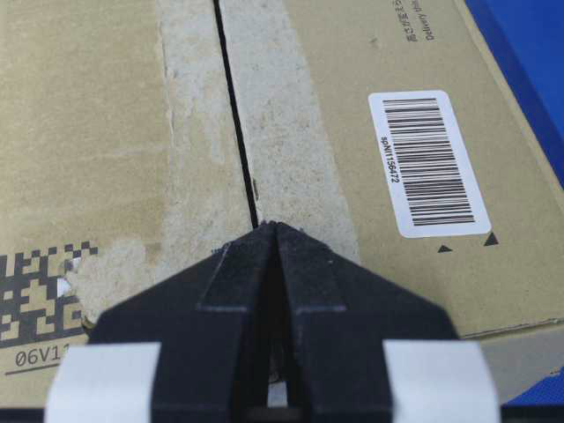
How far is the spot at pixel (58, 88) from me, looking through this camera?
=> about 0.196 m
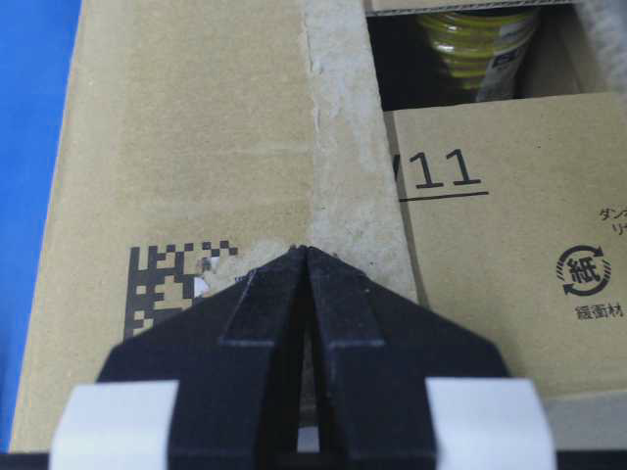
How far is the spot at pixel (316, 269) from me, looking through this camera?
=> about 0.141 m
